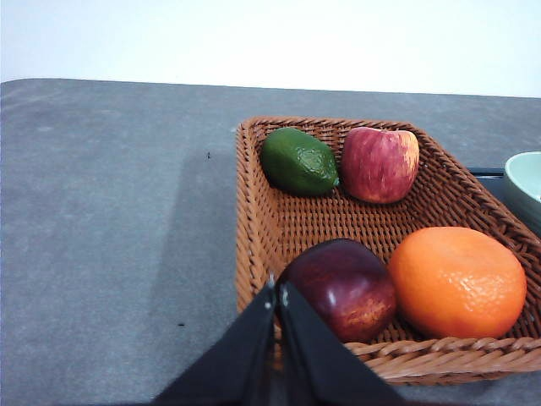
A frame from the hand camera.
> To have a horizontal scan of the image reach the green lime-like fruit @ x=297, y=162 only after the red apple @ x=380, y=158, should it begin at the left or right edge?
right
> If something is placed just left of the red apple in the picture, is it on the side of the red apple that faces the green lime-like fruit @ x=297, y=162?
yes
